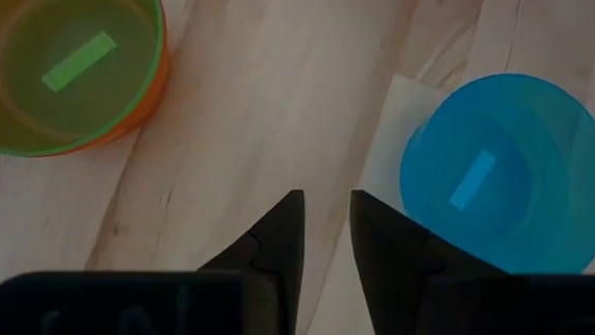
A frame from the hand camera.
[INFO] the blue bowl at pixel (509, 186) forward offset from fingertips along the approach axis: 11 cm.
[INFO] the blue bowl L/R of the jaws: Right.
